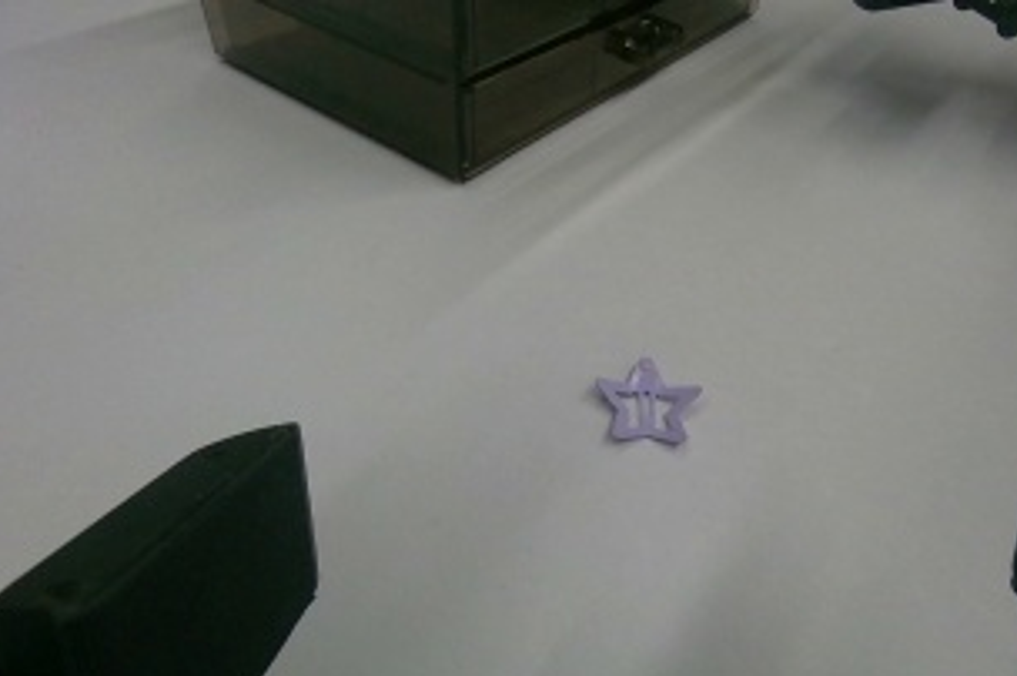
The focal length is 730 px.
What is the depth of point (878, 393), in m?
0.21
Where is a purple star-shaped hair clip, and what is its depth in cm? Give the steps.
Pixel: (647, 409)
Endpoints: (601, 396), (691, 406)
Size in pixels = √((691 - 601)² + (406 - 396)²) = 91 px
Real size ≈ 2.5 cm
Depth = focal length × real size / size in pixels = 730 × 2.5 / 91 = 20.1 cm
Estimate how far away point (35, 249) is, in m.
0.21
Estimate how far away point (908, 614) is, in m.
0.17
